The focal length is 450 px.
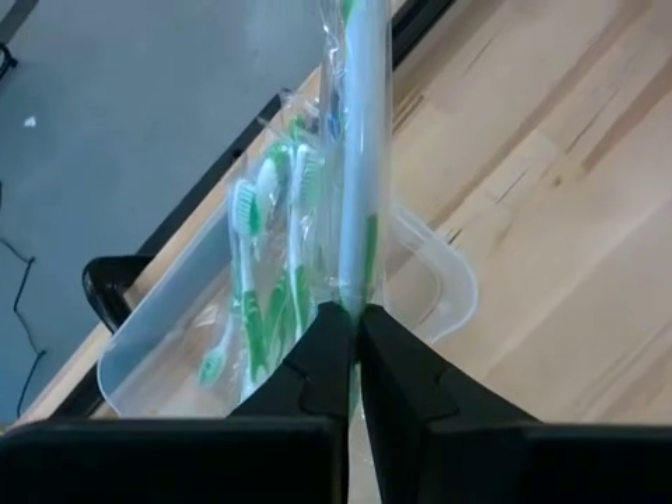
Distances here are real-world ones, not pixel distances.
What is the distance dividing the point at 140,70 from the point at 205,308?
1213mm

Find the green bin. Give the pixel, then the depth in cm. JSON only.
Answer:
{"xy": [142, 352], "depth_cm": 32.1}

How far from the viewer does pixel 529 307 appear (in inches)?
11.68

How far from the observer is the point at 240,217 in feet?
0.79

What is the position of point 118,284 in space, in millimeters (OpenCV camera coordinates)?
(-163, 25, 329)

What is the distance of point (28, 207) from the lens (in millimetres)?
1340

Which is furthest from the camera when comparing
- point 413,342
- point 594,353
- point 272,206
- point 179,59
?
point 179,59

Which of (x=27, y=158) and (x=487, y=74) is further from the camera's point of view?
(x=27, y=158)

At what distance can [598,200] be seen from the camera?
29.2 centimetres

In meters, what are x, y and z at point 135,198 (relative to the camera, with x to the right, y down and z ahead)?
(-0.583, -0.156, 1.280)

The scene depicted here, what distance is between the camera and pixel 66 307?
1.31 metres

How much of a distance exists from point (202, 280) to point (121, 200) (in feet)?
3.72

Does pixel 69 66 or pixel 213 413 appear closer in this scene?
pixel 213 413

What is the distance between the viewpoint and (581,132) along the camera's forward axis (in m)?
0.29

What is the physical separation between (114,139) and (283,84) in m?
0.53

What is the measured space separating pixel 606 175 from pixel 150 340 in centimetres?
32.3

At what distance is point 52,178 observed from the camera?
4.354 ft

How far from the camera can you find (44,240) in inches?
52.31

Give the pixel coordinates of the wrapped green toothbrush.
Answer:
[353, 282]
